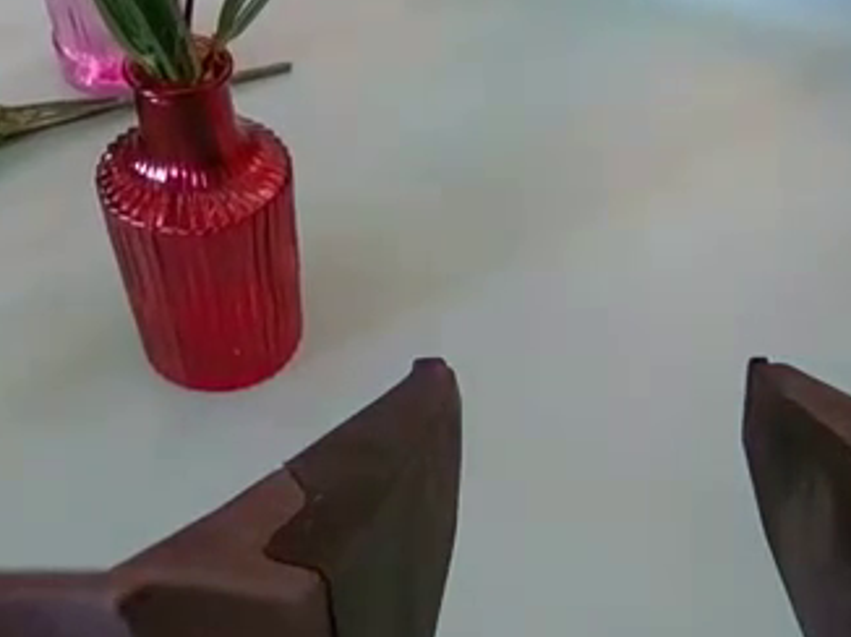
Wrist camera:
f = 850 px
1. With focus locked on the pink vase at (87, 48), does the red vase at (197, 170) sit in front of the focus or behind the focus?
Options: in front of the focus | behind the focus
in front of the focus
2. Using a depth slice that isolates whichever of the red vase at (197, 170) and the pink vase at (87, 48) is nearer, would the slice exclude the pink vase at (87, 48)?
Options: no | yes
yes
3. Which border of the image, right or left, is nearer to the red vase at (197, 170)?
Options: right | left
left
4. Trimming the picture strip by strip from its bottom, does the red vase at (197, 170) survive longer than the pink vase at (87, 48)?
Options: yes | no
no
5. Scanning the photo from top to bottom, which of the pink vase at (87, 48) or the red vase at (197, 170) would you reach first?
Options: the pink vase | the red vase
the pink vase
